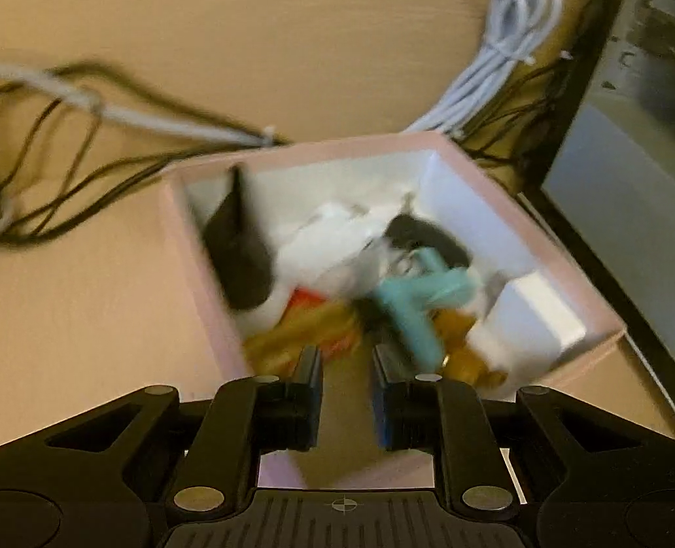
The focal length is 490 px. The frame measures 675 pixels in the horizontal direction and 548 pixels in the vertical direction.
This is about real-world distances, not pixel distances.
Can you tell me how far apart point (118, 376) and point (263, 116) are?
21.8 cm

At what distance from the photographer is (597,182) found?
1.055ft

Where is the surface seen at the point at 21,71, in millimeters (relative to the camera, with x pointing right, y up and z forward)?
(-213, 130, 257)

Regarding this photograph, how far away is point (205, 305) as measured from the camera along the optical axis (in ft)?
0.749

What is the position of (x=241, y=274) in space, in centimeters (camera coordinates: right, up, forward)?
(-5.5, 0.0, 27.5)

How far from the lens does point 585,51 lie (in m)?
0.297

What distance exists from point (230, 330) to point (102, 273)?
0.462ft

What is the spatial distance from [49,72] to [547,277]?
35.7 centimetres

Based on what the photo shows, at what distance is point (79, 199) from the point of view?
0.326m

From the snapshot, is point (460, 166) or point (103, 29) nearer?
point (103, 29)

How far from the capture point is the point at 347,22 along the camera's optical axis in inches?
12.62

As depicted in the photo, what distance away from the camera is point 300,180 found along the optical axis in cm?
32.0

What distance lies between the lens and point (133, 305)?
0.282 meters

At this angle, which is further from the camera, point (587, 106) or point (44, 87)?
point (587, 106)

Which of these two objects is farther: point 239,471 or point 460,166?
point 460,166

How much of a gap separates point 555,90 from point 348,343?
0.284 meters

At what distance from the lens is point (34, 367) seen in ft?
0.784

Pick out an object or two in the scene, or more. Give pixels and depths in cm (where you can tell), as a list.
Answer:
- pink box (563, 259): 27.4 cm
- white bundled cable (511, 34)
